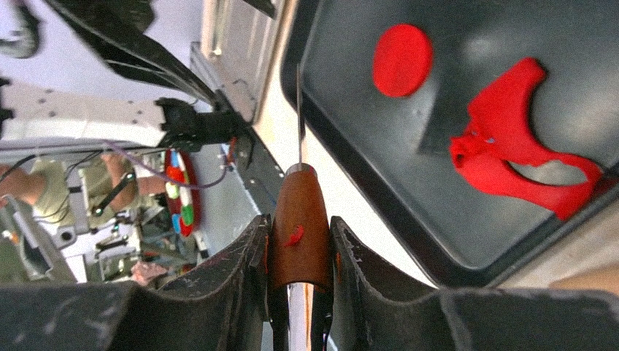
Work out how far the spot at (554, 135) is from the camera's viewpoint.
20 centimeters
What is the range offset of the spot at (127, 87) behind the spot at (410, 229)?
50 centimeters
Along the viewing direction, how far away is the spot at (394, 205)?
31 centimeters
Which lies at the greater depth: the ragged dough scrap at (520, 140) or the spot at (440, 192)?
The spot at (440, 192)
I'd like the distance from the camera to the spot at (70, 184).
81 centimeters
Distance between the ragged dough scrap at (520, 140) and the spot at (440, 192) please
8 centimeters
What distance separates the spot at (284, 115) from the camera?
47 centimeters
